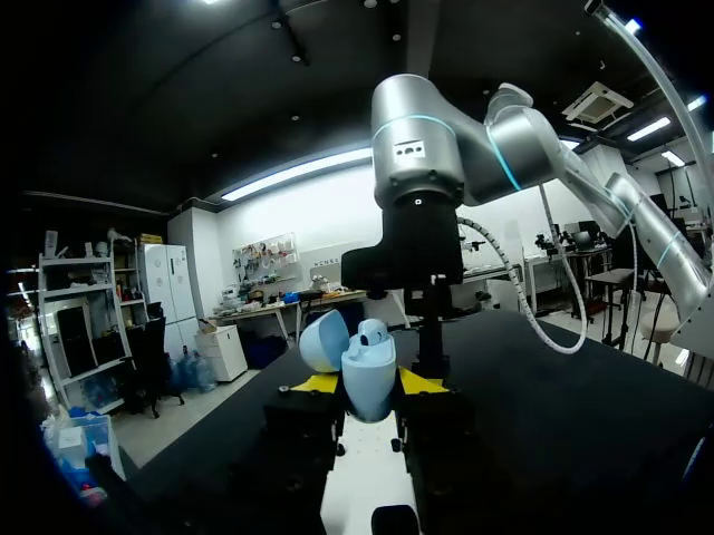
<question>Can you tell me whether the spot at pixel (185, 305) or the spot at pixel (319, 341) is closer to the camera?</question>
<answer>spot at pixel (319, 341)</answer>
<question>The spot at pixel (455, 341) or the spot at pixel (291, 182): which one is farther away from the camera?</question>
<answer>spot at pixel (291, 182)</answer>
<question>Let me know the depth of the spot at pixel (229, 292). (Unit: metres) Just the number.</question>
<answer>3.13</answer>
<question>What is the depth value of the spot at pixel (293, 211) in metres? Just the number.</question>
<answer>3.24</answer>
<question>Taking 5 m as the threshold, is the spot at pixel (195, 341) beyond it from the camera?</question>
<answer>No</answer>
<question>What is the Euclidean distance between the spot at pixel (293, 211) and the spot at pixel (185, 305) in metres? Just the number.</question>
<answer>2.15</answer>
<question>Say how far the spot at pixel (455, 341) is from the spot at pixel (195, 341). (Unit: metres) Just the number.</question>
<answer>2.82</answer>
